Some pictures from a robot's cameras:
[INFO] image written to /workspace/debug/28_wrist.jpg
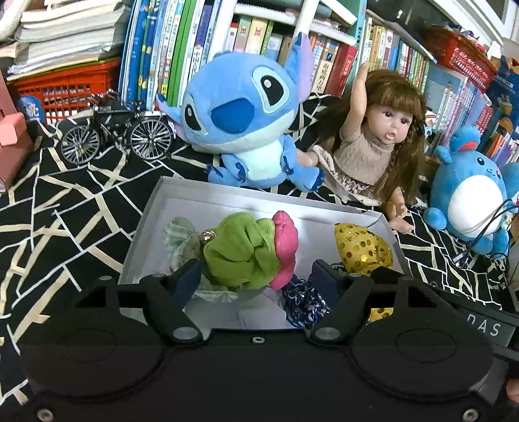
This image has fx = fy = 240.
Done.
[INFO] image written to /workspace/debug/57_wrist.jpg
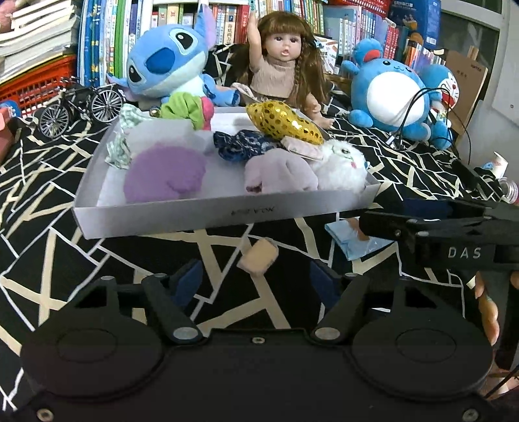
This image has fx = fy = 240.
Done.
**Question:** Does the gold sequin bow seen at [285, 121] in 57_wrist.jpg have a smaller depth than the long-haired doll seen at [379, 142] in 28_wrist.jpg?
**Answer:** Yes.

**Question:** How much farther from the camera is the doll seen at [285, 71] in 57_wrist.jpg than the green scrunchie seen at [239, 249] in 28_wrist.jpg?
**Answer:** 25 cm.

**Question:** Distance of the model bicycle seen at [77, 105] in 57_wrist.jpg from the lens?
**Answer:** 33 cm.

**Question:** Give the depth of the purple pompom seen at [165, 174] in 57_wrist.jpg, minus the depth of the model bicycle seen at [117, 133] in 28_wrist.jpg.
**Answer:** -11 cm.

